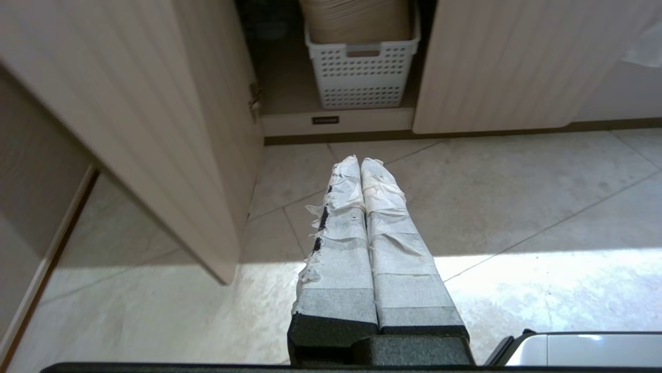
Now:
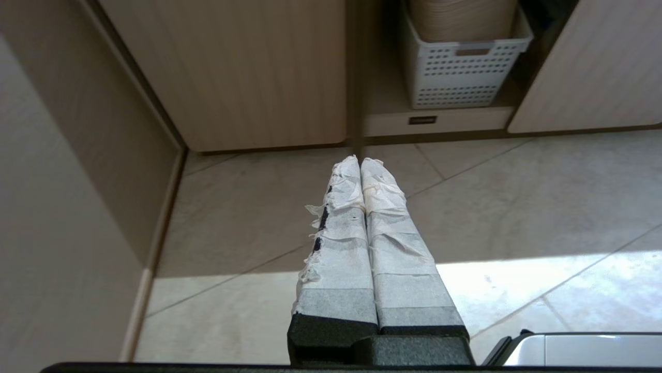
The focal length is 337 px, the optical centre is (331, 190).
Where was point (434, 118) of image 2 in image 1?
[337, 118]
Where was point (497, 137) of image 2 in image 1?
[410, 138]
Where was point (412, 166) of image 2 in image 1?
[320, 165]
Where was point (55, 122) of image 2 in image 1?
out of view
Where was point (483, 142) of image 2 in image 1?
[395, 143]
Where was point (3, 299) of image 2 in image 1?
out of view
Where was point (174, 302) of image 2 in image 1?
[68, 291]
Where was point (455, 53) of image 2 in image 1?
[346, 54]
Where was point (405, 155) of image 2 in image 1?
[314, 155]
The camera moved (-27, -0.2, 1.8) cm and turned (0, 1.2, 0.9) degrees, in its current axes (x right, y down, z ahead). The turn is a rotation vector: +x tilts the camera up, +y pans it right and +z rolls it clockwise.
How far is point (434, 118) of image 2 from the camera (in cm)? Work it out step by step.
Same point in image 1: (337, 118)
Lens distortion: small
With the camera's turn undone = (337, 118) rotated by (0, -1.2, -0.9) degrees = (329, 118)
Disparity in x = 329 - 434 = -105 px
Pixels from centre = 329 - 331 = -2 px
Depth = (focal length · move right - pixels from centre · move ahead) / disparity = (337 · (-27) - (-2) · 1.8) / (-105) = (-9099 - (-3.6)) / (-105) = -9095.4 / (-105) = 86.6 cm
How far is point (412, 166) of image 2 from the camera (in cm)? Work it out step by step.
Same point in image 1: (320, 165)
Lens distortion: small
With the camera's turn undone = (320, 165) rotated by (0, -1.2, -0.9) degrees = (313, 165)
Disparity in x = 313 - 412 = -99 px
Pixels from centre = 313 - 331 = -18 px
Depth = (focal length · move right - pixels from centre · move ahead) / disparity = (337 · (-27) - (-18) · 1.8) / (-99) = (-9099 - (-32.4)) / (-99) = -9066.6 / (-99) = 91.6 cm
